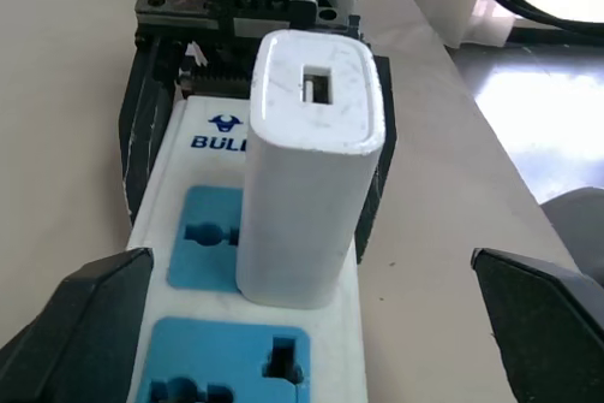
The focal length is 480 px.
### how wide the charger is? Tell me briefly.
2.1 centimeters, roughly.

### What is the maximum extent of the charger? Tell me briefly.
Roughly 5.8 centimeters.

